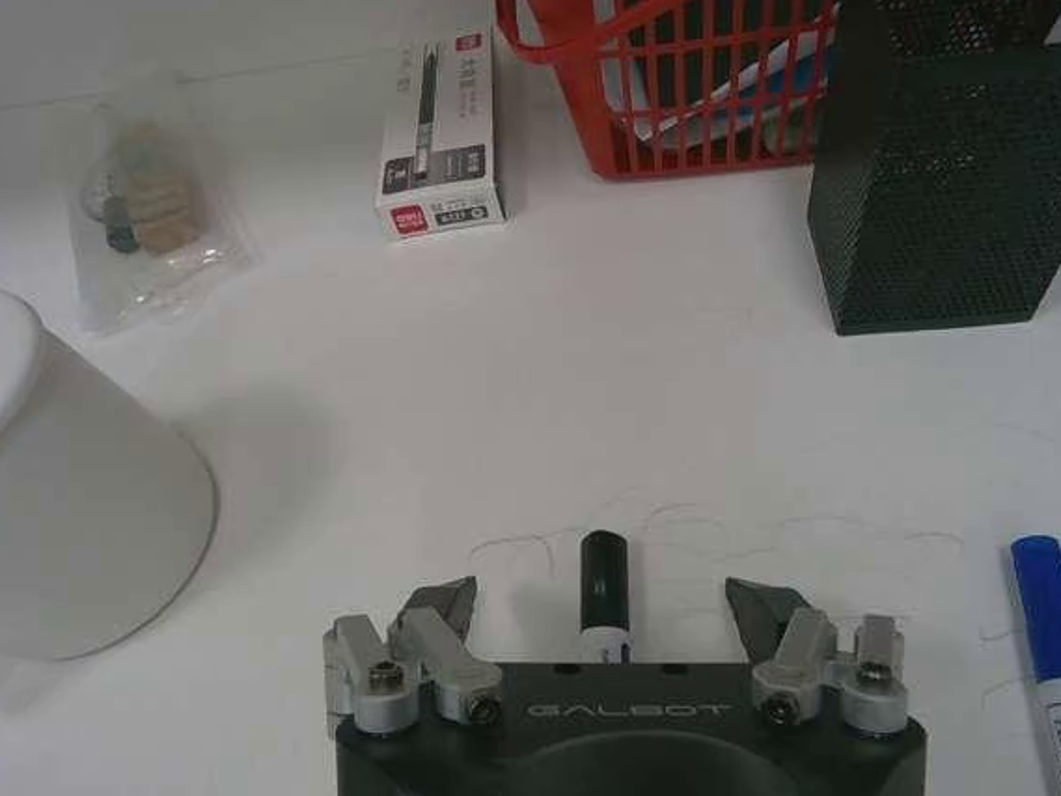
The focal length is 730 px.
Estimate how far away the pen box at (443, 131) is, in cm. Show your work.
Real size ≈ 5.6 cm
Edges: (385, 136), (493, 127)
Size in pixels = √((493 - 385)² + (136 - 127)²) = 108 px
Distance from the camera = focal length · real size / size in pixels = 730 · 5.6 / 108 = 37.9 cm
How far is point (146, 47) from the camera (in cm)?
46.0
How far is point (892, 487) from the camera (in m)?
0.244
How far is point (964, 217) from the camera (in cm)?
23.4
